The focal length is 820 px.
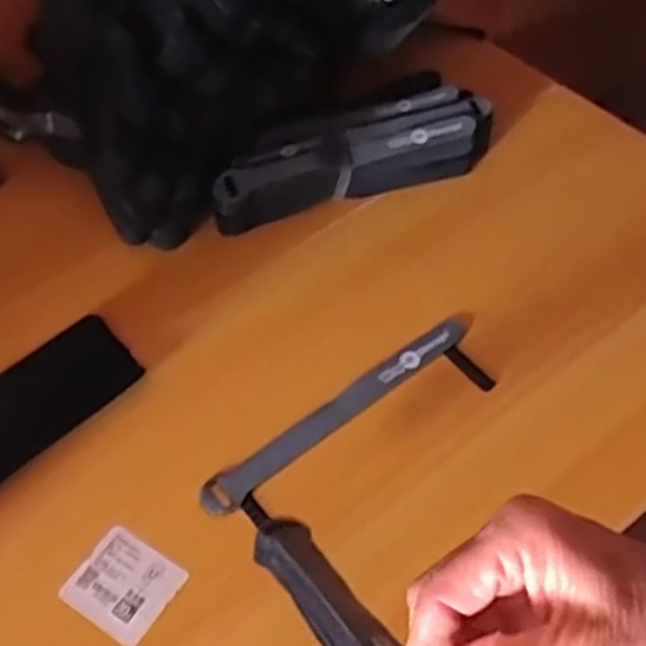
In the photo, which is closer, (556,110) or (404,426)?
(404,426)

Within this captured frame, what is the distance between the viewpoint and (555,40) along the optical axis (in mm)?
1114

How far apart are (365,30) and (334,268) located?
0.19m

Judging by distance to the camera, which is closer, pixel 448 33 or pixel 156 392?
pixel 156 392

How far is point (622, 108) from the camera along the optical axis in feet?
3.91

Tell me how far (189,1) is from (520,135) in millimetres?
254

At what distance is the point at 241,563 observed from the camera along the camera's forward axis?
46.3cm

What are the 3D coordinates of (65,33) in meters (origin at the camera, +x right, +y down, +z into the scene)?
(-0.192, -0.216, 0.625)

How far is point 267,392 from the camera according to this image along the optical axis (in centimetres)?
54.2

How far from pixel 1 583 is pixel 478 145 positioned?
0.44m

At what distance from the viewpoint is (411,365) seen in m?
0.53

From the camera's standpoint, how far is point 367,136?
0.62 m

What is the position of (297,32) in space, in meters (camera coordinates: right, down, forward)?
(-0.018, -0.202, 0.573)

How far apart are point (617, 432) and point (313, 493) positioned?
18.8 centimetres

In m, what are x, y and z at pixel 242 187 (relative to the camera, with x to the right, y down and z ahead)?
(-0.057, -0.097, 0.587)

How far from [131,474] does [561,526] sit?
0.31 metres

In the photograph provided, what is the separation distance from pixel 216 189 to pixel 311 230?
0.246 ft

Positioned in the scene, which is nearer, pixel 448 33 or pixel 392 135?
pixel 392 135

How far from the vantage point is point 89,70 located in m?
0.61

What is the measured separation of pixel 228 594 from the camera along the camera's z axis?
455 mm

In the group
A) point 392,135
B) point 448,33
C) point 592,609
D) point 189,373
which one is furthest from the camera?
point 448,33

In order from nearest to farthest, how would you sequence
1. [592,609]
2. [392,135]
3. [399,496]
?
[592,609] < [399,496] < [392,135]

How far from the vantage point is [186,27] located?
0.54 meters
